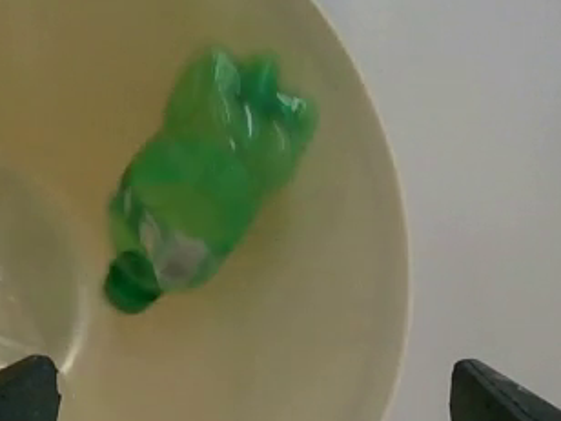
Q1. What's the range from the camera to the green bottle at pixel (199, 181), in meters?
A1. approximately 0.320 meters

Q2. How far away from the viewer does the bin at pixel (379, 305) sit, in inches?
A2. approximately 12.4 inches

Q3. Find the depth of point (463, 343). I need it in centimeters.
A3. approximately 51.8 centimeters

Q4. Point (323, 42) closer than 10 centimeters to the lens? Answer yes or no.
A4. no

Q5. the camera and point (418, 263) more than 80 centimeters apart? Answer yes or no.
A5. no

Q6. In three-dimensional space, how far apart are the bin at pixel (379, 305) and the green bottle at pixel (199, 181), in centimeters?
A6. approximately 9.7 centimeters

